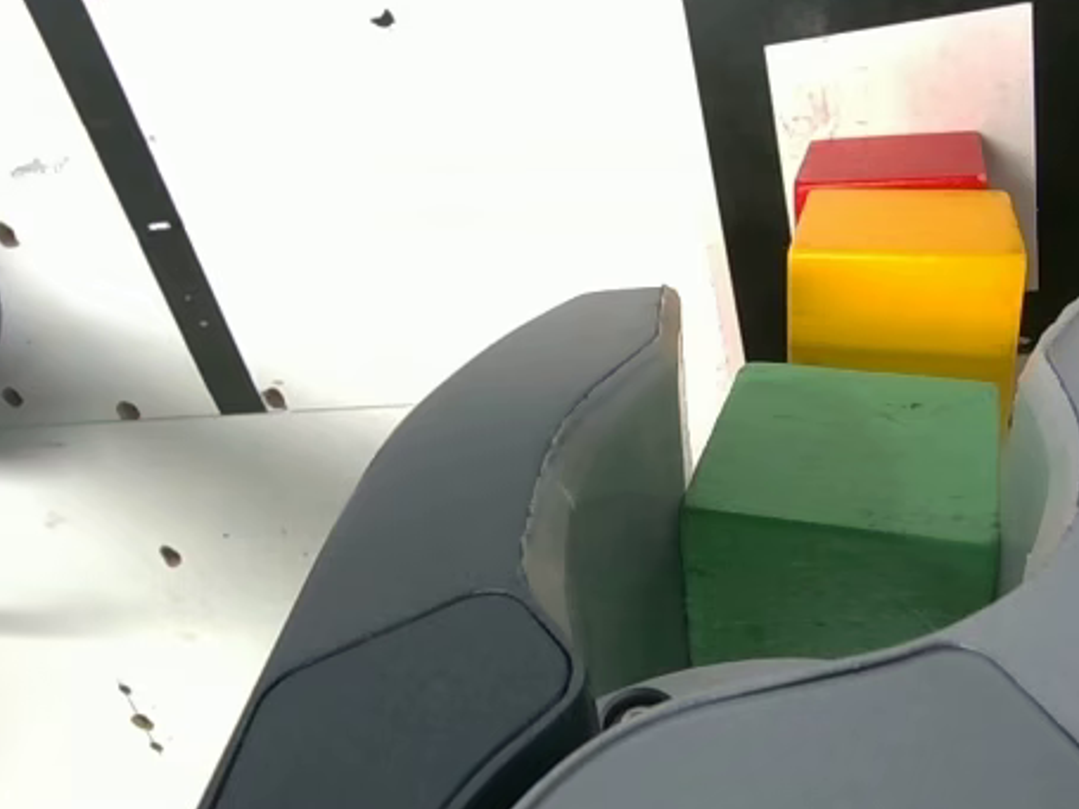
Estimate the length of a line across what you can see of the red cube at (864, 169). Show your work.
Actual size ~ 4.3 cm
Edge pixels: (795, 180), (980, 152)
Size in pixels = sqrt((980 - 795)**2 + (180 - 152)**2) = 187 px
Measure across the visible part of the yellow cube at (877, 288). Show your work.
Actual size ~ 4.0 cm
Edge pixels: (790, 279), (1021, 304)
Size in pixels = sqrt((1021 - 790)**2 + (304 - 279)**2) = 232 px
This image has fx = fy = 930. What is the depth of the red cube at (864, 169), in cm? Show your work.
Depth = focal length * actual size / size in pixels = 930 * 4.3 / 187 = 21.4 cm
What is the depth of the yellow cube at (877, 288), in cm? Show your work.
Depth = focal length * actual size / size in pixels = 930 * 4.0 / 232 = 16.0 cm
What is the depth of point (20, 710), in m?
0.448
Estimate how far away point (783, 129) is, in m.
0.233
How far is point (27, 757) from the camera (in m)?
0.469
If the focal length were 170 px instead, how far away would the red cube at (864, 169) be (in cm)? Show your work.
Depth = focal length * actual size / size in pixels = 170 * 4.3 / 187 = 3.9 cm
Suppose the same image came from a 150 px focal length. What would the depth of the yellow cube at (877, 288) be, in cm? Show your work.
Depth = focal length * actual size / size in pixels = 150 * 4.0 / 232 = 2.6 cm
